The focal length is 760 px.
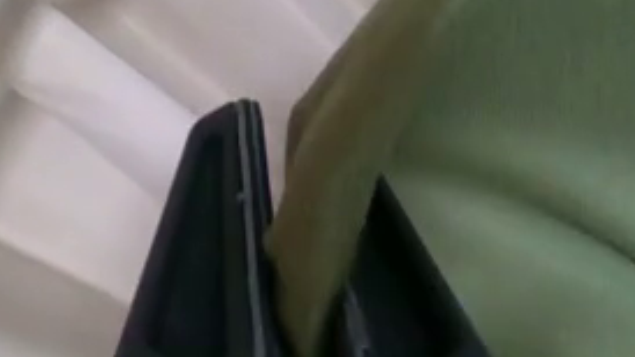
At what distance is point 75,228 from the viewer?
689 mm

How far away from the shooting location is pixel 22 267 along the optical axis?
0.660 metres

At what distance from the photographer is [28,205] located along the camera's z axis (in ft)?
2.124

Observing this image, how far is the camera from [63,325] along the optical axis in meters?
0.686

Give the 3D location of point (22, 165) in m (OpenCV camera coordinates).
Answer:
(-0.249, -0.011, 0.620)

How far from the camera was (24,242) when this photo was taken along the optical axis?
662mm

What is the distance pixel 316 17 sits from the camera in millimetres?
756

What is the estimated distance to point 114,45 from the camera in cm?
63.7

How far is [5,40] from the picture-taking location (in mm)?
473

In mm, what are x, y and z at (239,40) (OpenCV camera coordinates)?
(-74, -129, 711)

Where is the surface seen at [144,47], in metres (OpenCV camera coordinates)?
(-0.154, -0.117, 0.664)

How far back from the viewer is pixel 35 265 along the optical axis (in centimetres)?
67.6
